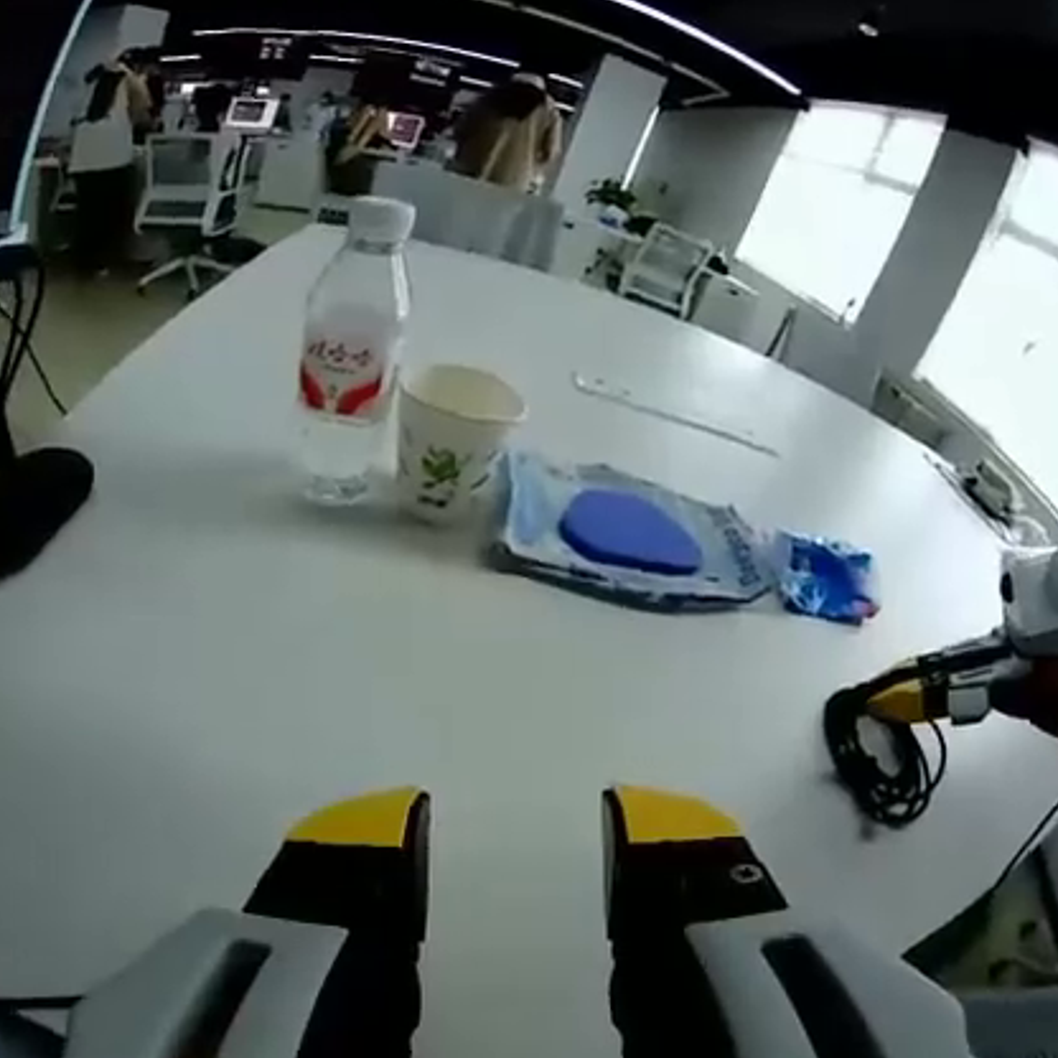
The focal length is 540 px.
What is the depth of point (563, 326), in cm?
72.2
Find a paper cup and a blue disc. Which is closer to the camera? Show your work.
Paper cup: pixel (456, 441), depth: about 27.9 cm
Blue disc: pixel (634, 532), depth: about 36.4 cm
Comparison: 27.9 < 36.4
Closer: paper cup
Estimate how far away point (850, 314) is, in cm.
267.5
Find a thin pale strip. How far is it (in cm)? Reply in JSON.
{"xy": [662, 413], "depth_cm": 58.8}
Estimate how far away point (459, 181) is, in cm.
95.3
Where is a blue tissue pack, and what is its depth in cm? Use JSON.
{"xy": [825, 576], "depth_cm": 42.1}
